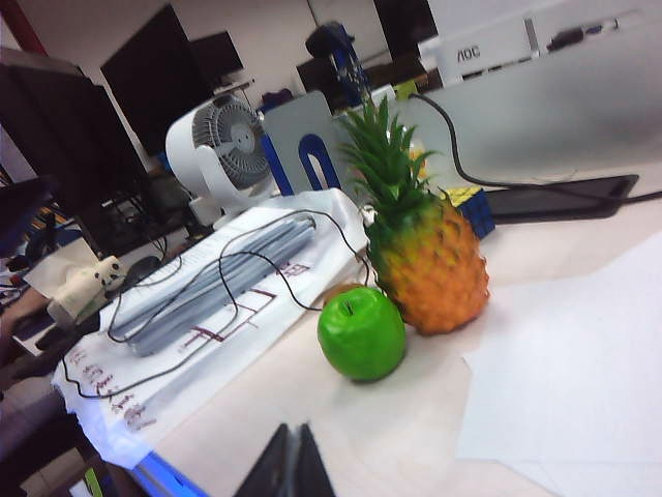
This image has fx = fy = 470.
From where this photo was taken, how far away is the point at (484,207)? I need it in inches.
around 23 in
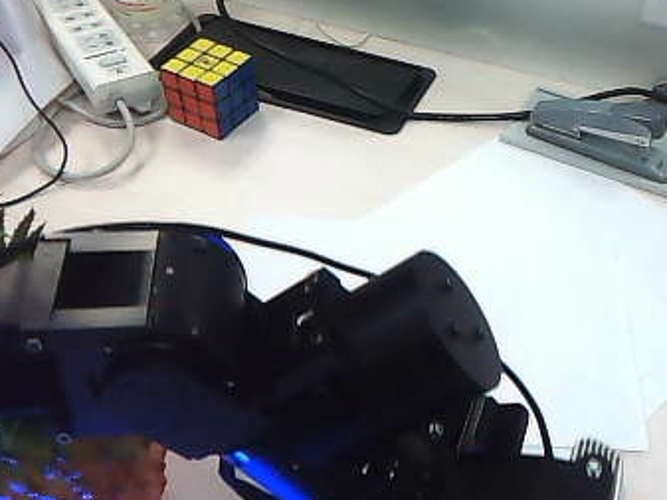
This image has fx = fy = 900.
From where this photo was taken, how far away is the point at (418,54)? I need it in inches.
around 36 in
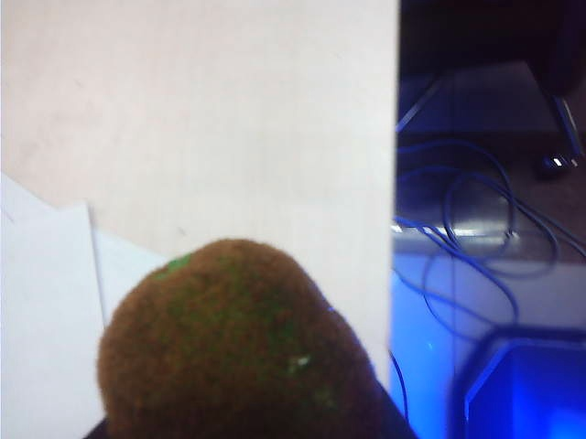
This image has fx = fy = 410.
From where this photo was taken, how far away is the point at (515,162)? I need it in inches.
around 37 in
